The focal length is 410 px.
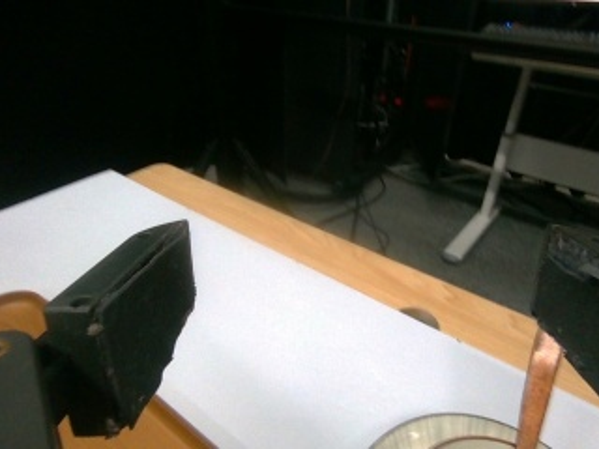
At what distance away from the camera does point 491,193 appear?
1.64 meters

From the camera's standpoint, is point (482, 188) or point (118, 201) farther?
point (482, 188)

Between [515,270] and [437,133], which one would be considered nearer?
[515,270]

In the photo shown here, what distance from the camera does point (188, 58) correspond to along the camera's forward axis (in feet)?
4.75

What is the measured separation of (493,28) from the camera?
1.26m

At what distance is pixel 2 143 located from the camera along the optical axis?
104.1 centimetres

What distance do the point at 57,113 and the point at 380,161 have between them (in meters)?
1.40

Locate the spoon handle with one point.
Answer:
(540, 388)

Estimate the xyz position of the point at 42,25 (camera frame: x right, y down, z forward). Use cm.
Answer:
(-63.2, -49.2, 103.1)

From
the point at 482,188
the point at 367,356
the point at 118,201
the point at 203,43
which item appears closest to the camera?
the point at 367,356

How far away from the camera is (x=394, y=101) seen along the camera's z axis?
2.08m

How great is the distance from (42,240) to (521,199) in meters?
1.97

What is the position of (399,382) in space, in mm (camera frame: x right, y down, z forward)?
(89, 139, 353)

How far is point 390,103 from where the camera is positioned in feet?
6.79

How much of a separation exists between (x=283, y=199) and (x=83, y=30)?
92.9 centimetres

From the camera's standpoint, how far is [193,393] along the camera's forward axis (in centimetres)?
34.7

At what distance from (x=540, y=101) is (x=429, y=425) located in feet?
5.09

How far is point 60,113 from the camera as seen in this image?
44.64 inches
